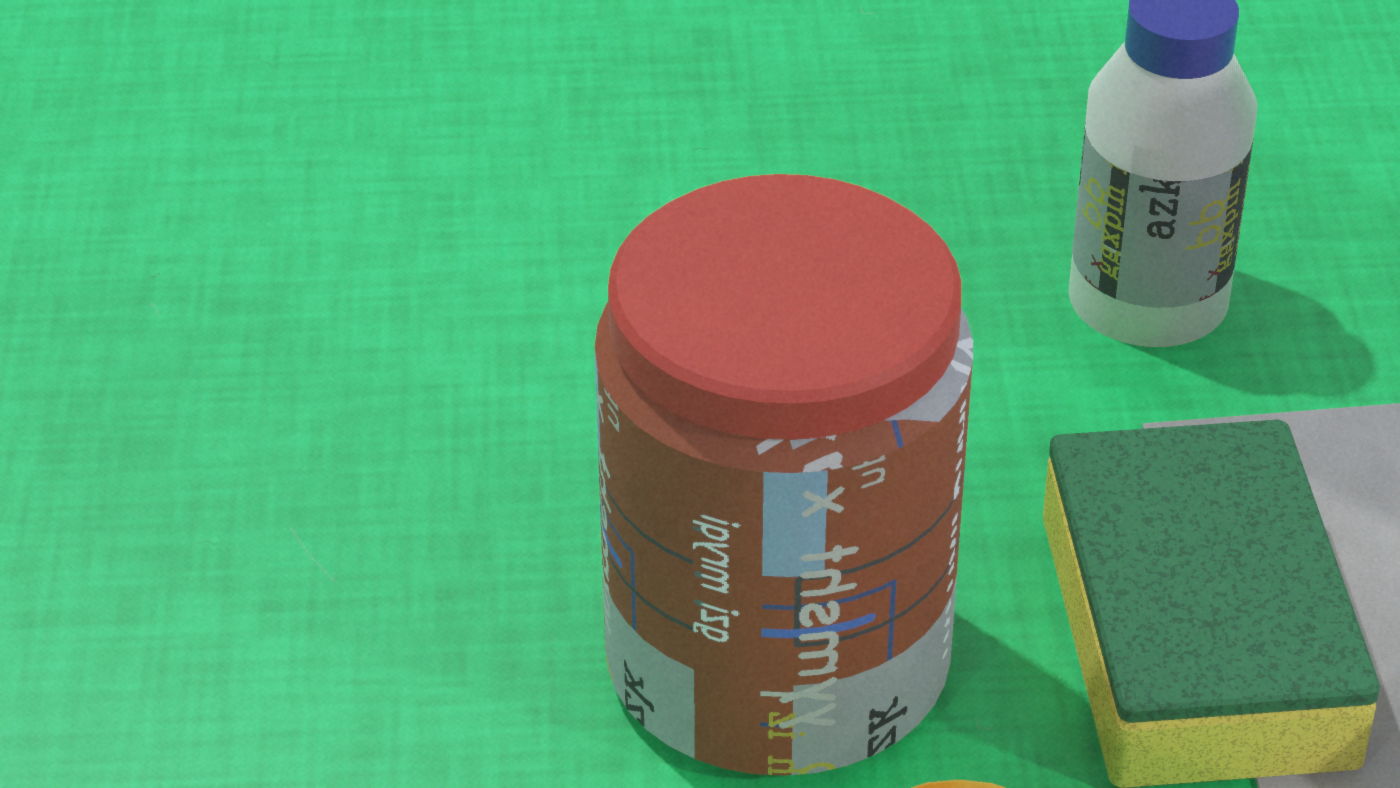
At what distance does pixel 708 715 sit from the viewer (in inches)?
29.65

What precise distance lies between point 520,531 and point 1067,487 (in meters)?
0.149

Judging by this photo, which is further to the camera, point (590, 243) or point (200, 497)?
point (590, 243)

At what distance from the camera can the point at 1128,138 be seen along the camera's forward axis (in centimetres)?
84.6

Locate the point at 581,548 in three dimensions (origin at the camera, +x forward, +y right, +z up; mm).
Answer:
(830, -32, -42)

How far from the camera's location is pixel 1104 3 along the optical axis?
101.9 cm

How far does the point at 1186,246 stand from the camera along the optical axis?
866 millimetres

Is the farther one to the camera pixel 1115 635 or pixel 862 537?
pixel 1115 635

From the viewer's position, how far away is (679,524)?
0.714 m

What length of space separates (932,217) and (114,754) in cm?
30.7

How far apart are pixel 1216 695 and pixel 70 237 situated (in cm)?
38.5

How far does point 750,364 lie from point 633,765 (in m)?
0.133

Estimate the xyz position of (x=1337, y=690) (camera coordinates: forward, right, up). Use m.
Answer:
(0.747, 0.155, -0.072)

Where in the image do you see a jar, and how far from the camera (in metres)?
(781, 471), 0.693 metres

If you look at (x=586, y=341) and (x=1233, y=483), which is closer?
(x=1233, y=483)

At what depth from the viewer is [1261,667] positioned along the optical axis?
753 mm

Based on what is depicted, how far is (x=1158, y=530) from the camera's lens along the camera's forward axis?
2.586 feet

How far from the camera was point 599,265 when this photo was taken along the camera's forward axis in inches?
36.18
